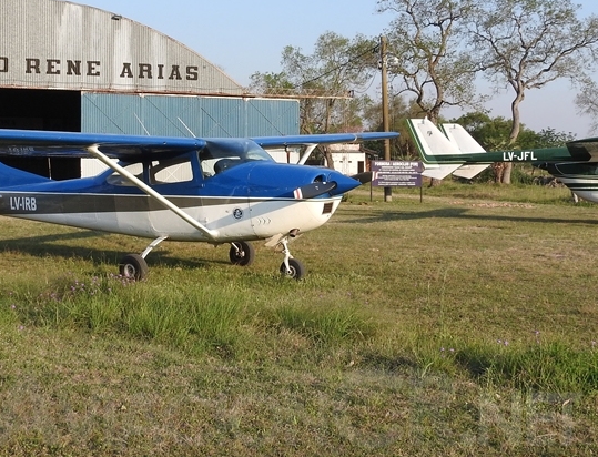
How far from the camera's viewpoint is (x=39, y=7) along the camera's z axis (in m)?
28.4

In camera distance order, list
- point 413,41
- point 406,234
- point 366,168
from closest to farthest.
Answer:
1. point 406,234
2. point 366,168
3. point 413,41

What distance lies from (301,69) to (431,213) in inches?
1603

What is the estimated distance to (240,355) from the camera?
19.0 feet

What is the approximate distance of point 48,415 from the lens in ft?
14.7

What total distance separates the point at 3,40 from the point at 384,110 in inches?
552

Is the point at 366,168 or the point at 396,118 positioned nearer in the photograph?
the point at 366,168

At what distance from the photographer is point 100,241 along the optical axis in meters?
14.7

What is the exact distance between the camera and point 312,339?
20.6 feet

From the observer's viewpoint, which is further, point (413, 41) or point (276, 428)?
point (413, 41)

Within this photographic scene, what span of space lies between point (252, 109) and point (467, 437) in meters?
27.8

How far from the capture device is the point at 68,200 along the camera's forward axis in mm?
12189

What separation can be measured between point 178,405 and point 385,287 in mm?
5204

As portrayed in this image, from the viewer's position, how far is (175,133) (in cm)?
3009

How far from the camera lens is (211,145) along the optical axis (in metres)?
11.1

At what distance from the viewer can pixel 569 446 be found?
161 inches

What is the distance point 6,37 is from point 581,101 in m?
46.3

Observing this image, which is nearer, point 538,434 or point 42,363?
point 538,434

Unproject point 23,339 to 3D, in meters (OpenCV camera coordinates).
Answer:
(-2.15, 0.87, 6.22)

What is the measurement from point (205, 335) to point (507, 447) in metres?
2.86

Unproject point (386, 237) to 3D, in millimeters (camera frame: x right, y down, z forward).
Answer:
(1691, 176, 15509)

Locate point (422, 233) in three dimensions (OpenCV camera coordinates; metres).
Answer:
(2.51, 0.09, 16.38)

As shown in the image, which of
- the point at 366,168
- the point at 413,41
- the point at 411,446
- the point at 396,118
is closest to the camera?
the point at 411,446
